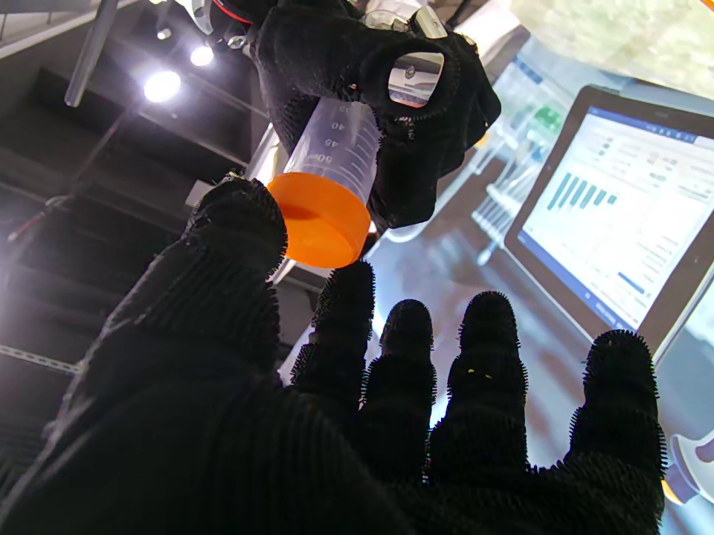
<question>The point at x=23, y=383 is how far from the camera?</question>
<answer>Looks like 226.9 centimetres.</answer>
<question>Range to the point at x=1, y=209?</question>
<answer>The camera is 336.8 centimetres from the point at x=1, y=209.</answer>
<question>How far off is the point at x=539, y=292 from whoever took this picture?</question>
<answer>It's about 71.4 centimetres away.</answer>
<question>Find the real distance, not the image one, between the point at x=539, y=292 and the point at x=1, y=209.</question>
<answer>Straight line: 418.3 centimetres.</answer>
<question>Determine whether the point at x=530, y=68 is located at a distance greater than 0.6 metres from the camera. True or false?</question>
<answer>true</answer>
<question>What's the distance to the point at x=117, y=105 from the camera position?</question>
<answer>Its depth is about 442.9 centimetres.</answer>
